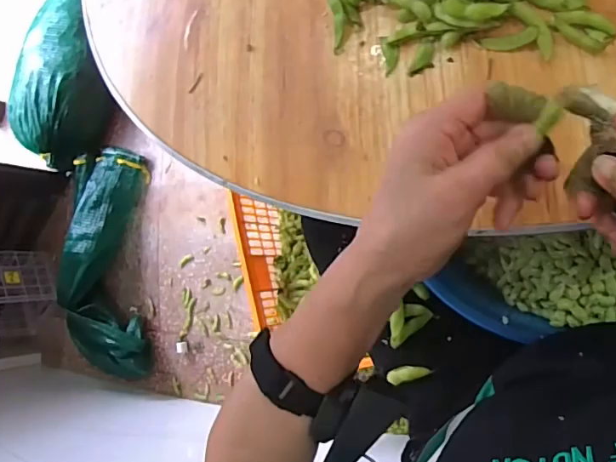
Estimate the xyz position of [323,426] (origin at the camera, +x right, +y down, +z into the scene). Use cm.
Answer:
(0.5, 12.0, 31.4)

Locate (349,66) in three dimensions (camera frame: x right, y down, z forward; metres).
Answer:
(0.027, -0.131, 0.409)

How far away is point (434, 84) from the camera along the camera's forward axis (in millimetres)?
376

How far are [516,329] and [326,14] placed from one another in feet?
1.097

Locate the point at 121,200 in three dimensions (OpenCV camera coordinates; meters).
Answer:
(-0.591, -0.097, 1.549)

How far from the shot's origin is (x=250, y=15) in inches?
18.17

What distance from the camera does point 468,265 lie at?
21.74 inches

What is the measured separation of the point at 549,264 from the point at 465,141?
10.38 inches

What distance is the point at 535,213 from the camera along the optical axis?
33.2 centimetres

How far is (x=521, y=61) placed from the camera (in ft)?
1.139

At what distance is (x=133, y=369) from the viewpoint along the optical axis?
1416 mm

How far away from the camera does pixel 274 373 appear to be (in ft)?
1.038

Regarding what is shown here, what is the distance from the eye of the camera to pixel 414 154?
25.9cm

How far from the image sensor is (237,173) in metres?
0.450
